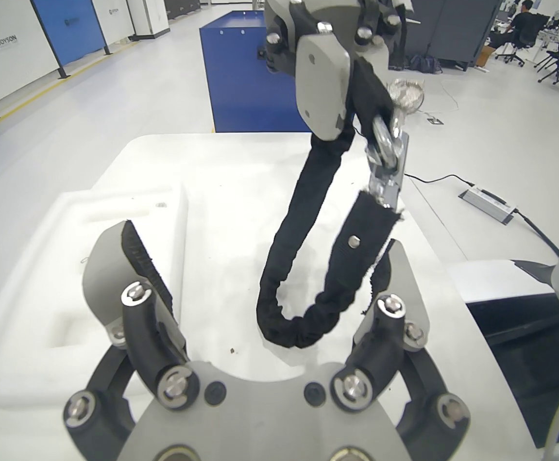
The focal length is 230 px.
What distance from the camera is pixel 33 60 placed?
250.6 centimetres

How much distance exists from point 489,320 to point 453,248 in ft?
2.22

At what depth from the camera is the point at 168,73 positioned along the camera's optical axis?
9.812ft

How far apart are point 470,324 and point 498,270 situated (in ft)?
1.79

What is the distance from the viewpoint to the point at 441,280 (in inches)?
12.73

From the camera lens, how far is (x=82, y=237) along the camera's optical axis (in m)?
0.31

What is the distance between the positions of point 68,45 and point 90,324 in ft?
16.26

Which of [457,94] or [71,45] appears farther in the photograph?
[71,45]

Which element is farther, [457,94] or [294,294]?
[457,94]

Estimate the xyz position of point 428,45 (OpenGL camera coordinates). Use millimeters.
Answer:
(2269, 2810, -3415)

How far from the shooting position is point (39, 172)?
146.3 cm

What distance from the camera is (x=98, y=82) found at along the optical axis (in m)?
2.77

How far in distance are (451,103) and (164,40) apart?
540.4cm

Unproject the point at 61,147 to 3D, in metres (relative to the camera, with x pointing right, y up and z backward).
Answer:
(-1.741, 0.669, -1.689)

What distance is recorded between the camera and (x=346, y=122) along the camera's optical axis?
0.429 ft

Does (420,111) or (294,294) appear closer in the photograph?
(294,294)

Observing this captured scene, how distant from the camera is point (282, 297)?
0.29 metres
